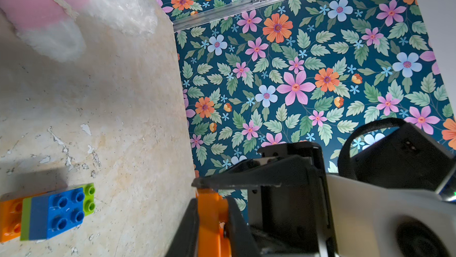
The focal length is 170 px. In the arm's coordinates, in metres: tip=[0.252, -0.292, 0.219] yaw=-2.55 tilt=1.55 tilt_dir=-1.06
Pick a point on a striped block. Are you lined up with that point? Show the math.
Striped block: pixel (48, 211)
Spot straight below the gripper: left of the picture
Gap right in the picture ≈ 0.013 m
Gap up in the picture ≈ 0.026 m
Picture right, in the arm's axes = (cos(yaw), sin(yaw)) = (cos(-2.55), sin(-2.55)) = (-0.830, -0.558)
Picture up, in the arm's axes = (-sin(yaw), cos(yaw)) = (0.558, -0.830)
Move = gap right * picture right + gap up * picture up = 0.013 * (-0.830, -0.558) + 0.026 * (0.558, -0.830) = (0.004, -0.029) m
Goal = tip + move = (0.252, -0.292) + (0.004, -0.029) = (0.256, -0.321) m
Length of the move = sqrt(0.004^2 + (-0.029)^2) = 0.029 m
Lined up (within 0.02 m)? 0.029 >= 0.02, so no
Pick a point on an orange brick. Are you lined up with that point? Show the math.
Orange brick: pixel (211, 223)
Spot straight below the gripper: left of the picture
Gap right in the picture ≈ -0.012 m, ignoring height (the point only appears right of the landing spot because of the viewpoint)
Gap up in the picture ≈ -0.015 m
Picture right, in the arm's axes = (cos(yaw), sin(yaw)) = (cos(-2.55), sin(-2.55)) = (-0.830, -0.558)
Picture up, in the arm's axes = (-sin(yaw), cos(yaw)) = (0.558, -0.830)
Move = gap right * picture right + gap up * picture up = -0.012 * (-0.830, -0.558) + (-0.015) * (0.558, -0.830) = (0.002, 0.019) m
Goal = tip + move = (0.252, -0.292) + (0.002, 0.019) = (0.254, -0.273) m
Length of the move = sqrt(0.002^2 + 0.019^2) = 0.019 m
Lined up (within 0.02 m)? 0.019 < 0.02, so yes
